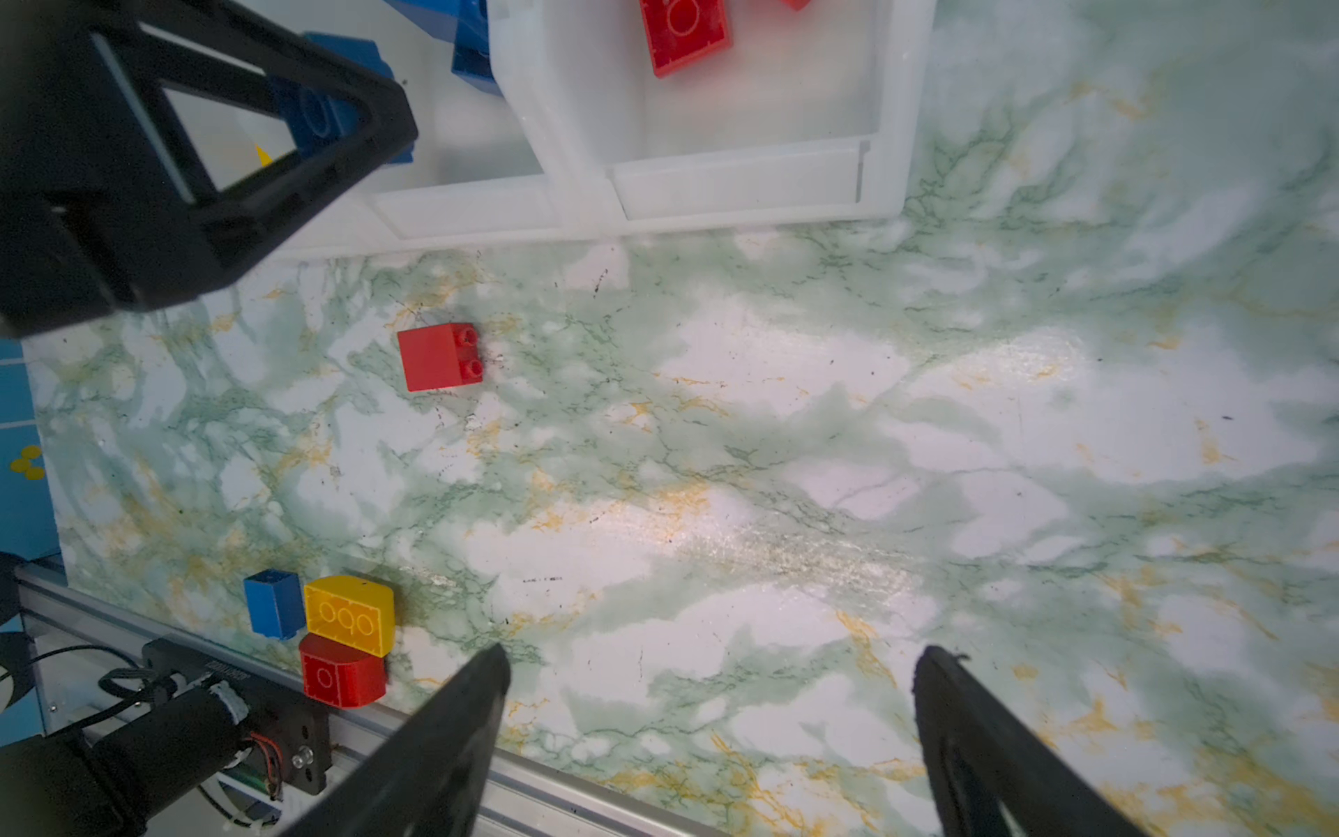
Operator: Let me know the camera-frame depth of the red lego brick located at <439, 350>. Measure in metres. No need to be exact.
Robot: roughly 0.25 m
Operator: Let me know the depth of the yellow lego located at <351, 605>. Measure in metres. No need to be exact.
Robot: roughly 0.30 m
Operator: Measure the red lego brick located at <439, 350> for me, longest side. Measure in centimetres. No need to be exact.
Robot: roughly 4 cm
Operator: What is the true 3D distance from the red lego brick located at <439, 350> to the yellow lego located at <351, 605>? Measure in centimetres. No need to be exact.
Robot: roughly 17 cm
